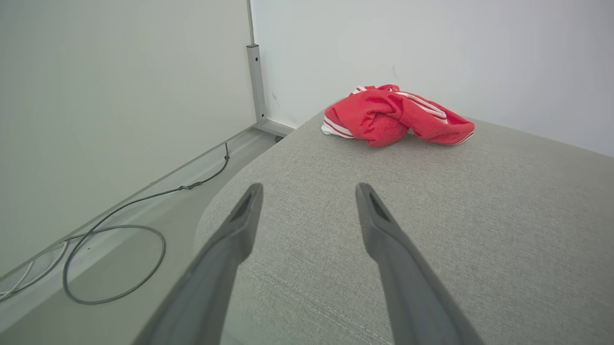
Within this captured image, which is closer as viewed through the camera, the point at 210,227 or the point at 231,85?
the point at 210,227

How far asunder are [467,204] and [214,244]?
0.277 meters

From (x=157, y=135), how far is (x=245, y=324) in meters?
0.595

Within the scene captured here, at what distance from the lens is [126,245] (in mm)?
613

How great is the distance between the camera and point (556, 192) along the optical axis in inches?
10.36

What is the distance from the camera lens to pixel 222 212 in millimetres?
275

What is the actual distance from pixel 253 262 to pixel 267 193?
89mm

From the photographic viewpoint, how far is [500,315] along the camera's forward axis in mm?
181

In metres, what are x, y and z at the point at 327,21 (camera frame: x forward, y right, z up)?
(0.654, 0.063, 0.407)

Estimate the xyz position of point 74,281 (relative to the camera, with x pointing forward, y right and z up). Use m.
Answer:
(0.535, -0.555, -0.279)

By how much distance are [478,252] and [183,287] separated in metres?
0.256

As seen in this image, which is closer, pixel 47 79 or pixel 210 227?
pixel 210 227

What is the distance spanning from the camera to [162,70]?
1.904 feet

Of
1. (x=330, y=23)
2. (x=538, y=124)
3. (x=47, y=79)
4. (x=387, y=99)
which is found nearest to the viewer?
(x=387, y=99)

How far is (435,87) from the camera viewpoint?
597 millimetres

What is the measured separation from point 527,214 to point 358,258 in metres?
0.190

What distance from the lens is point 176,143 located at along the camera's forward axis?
26.98 inches

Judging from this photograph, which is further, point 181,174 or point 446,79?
point 181,174

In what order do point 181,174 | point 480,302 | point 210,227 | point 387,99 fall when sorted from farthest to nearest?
point 181,174, point 387,99, point 210,227, point 480,302

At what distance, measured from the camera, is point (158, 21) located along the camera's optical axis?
0.534m

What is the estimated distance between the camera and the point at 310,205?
27.3 cm

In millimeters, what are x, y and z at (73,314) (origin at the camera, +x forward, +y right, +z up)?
(481, -507, -326)

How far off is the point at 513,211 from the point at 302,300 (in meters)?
0.241
